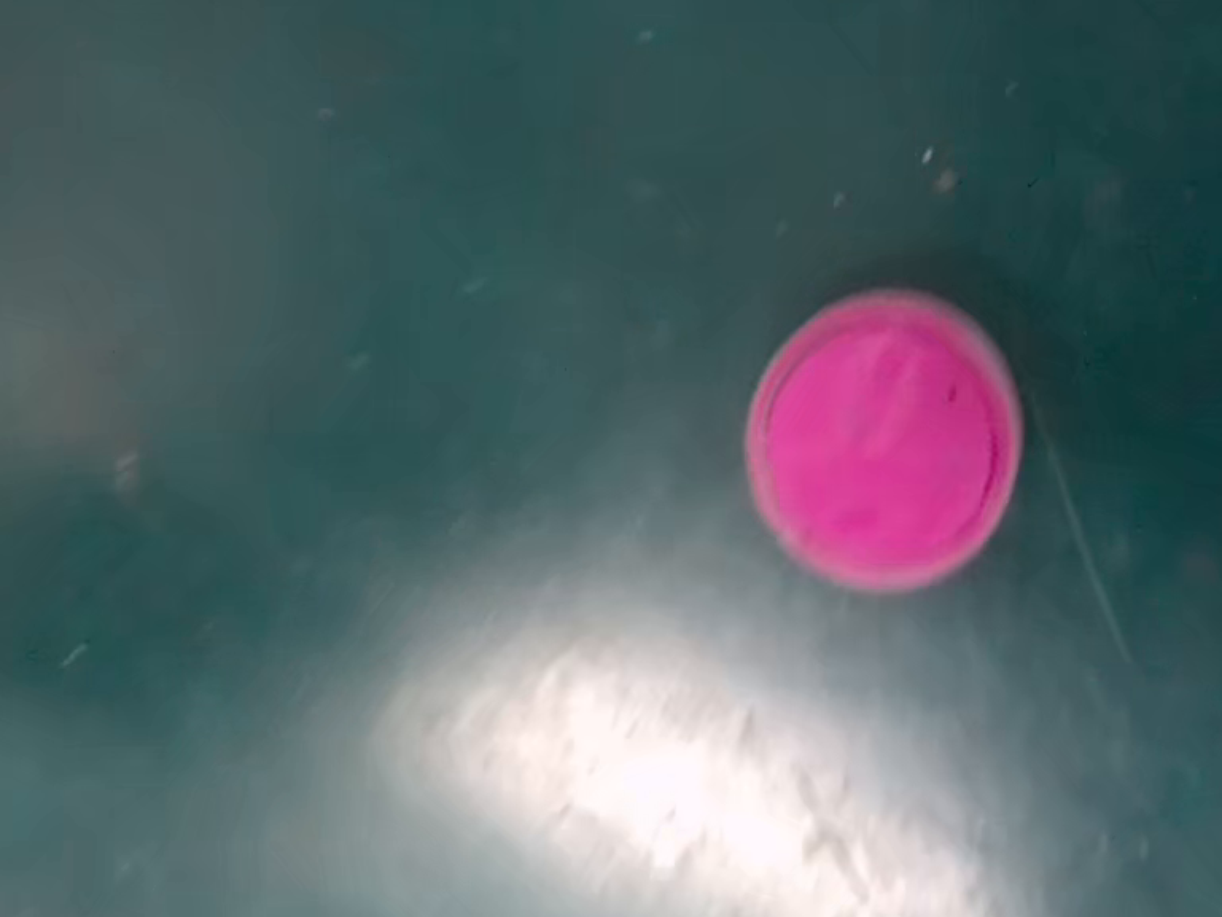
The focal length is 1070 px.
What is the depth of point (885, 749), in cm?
15.1
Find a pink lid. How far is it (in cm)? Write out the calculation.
Pixel: (890, 409)
Edge pixels: (766, 374), (1007, 508)
Size in the image = √((1007 - 766)² + (508 - 374)²) = 276 px
Real size ≈ 3.3 cm
Distance from the camera = focal length × real size / size in the image = 1070 × 3.3 / 276 = 12.8 cm
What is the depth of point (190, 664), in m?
0.172
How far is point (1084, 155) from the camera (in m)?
0.128
